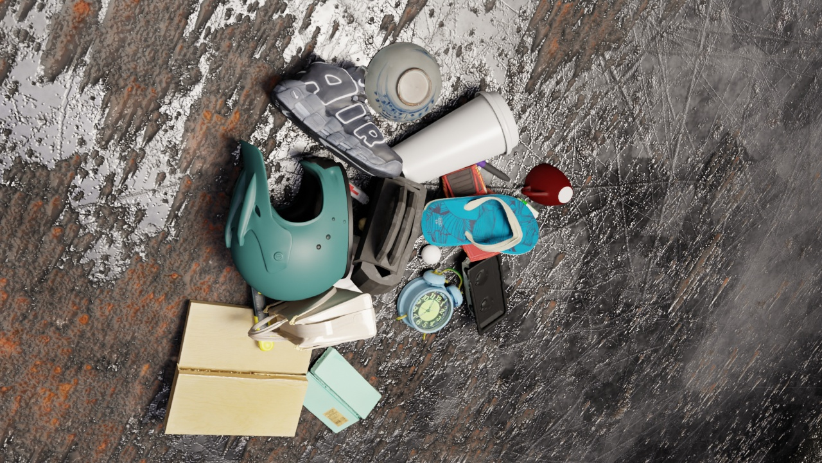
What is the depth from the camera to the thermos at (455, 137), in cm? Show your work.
Edges: (402, 163), (514, 117)
Actual size across the line of sight ≈ 22.7 cm
Apparent size = √((514 − 402)² + (163 − 117)²) = 121 px
Focal length ≈ 590 px
Depth = focal length × actual size ÷ apparent size = 590 × 22.7 ÷ 121 = 110.7 cm
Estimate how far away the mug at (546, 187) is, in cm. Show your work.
Edges: (521, 190), (573, 190)
Actual size across the line of sight ≈ 11.0 cm
Apparent size = 573 − 521 = 52 px
Depth = focal length × actual size ÷ apparent size = 590 × 11.0 ÷ 52 = 124.8 cm
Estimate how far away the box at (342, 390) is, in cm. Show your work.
Edges: (312, 366), (365, 418)
Actual size across the line of sight ≈ 15.9 cm
Apparent size = √((365 − 312)² + (418 − 366)²) = 74 px
Depth = focal length × actual size ÷ apparent size = 590 × 15.9 ÷ 74 = 126.8 cm
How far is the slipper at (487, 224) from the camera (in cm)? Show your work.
Edges: (421, 216), (539, 228)
Actual size across the line of sight ≈ 22.4 cm
Apparent size = √((539 − 421)² + (228 − 216)²) = 119 px
Depth = focal length × actual size ÷ apparent size = 590 × 22.4 ÷ 119 = 111.1 cm
